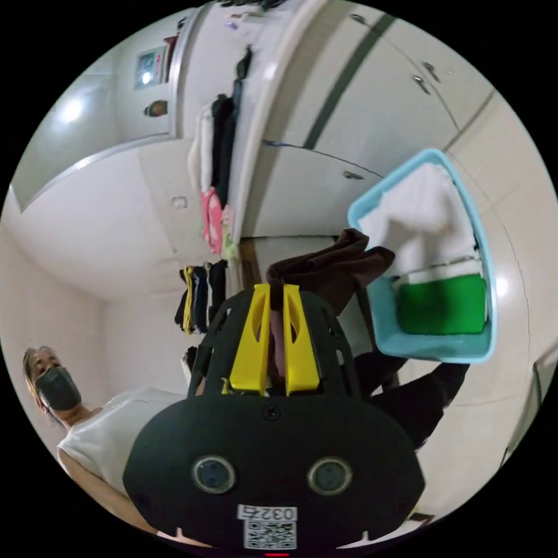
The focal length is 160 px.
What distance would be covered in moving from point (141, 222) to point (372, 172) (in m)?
1.21

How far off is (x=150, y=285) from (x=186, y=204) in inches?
47.76

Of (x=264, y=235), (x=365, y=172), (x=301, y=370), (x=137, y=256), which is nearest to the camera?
(x=301, y=370)

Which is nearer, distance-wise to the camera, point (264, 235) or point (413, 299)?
point (413, 299)

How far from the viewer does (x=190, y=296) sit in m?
0.64

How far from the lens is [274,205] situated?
17.22 inches

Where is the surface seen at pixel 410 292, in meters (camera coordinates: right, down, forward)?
(0.400, 0.027, 0.409)

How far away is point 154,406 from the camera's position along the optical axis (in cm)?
120.7

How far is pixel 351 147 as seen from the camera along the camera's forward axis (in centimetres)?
28.5

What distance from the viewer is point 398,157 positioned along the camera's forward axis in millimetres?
307

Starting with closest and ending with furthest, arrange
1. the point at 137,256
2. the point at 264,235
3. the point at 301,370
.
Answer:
the point at 301,370
the point at 264,235
the point at 137,256

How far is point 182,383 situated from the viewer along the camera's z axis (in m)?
1.41

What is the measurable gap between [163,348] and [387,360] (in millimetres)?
2014

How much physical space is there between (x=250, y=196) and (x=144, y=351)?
80.30 inches

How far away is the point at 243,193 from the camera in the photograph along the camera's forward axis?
1.118ft

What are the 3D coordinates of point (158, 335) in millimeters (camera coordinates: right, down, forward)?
(-1376, 579, 1509)

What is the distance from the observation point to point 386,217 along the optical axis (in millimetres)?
370

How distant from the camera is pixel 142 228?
2.632ft

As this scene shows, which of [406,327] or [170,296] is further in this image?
[170,296]

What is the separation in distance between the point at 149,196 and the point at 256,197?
726 millimetres

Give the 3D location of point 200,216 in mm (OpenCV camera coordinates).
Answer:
(-489, -415, 890)

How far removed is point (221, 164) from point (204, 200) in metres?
0.41

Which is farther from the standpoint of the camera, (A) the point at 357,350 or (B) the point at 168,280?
(B) the point at 168,280
